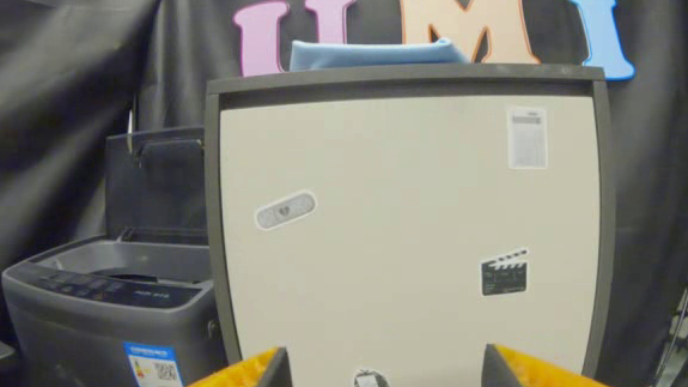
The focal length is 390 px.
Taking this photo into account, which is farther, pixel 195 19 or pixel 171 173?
pixel 195 19

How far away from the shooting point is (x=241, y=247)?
12.75 inches

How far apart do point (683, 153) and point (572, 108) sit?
0.767 meters

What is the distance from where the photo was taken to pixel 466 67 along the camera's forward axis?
0.294 m

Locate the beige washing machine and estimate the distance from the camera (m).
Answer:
(412, 297), 0.312 m

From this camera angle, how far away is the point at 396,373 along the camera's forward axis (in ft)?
1.029

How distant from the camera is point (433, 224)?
308mm

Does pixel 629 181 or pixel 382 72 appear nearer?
pixel 382 72

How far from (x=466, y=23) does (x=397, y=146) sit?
0.638 meters

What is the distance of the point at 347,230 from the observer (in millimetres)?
315

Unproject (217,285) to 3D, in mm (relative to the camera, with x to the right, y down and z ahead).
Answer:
(-115, 93, 329)

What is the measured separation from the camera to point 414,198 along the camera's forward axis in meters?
0.309

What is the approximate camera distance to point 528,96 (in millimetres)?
295

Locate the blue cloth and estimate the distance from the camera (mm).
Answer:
[376,54], 326 mm

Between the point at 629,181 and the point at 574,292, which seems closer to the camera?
the point at 574,292

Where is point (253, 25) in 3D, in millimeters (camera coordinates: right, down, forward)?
(-226, -451, 837)

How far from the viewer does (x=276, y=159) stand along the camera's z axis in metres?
0.319

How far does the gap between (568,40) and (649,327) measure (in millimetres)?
872

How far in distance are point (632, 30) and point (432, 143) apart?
2.864 feet
